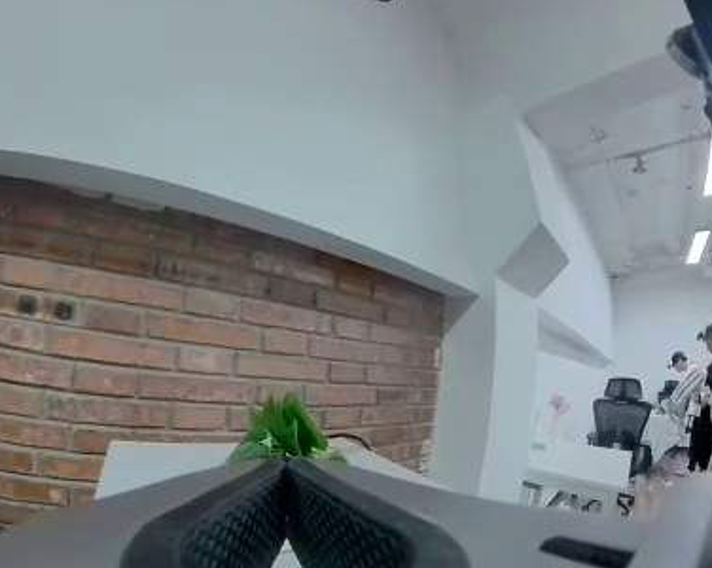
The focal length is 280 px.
Prompt: farther from camera: the spot at (466,93) than the spot at (421,78)? Answer yes or no.
Response: Yes

Prompt: Kindly provide the distance between the spot at (275,411) and the spot at (231,188). Report lengths in cm.
Response: 35.9cm

Prompt: How far off is the brick wall at (57,336) from whoever took this picture? Report lengths in cm.
Response: 30.8cm

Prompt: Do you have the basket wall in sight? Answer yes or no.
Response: No

